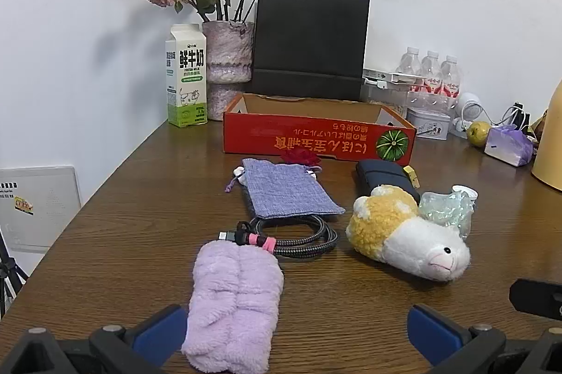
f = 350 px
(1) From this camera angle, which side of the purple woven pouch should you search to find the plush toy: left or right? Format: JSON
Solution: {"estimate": "right"}
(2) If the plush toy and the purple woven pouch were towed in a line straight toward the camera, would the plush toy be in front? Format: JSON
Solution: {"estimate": "yes"}
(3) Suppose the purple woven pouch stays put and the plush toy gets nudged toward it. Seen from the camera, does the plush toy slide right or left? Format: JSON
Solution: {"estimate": "left"}
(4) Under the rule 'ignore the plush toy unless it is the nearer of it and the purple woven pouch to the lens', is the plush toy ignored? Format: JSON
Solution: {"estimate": "no"}
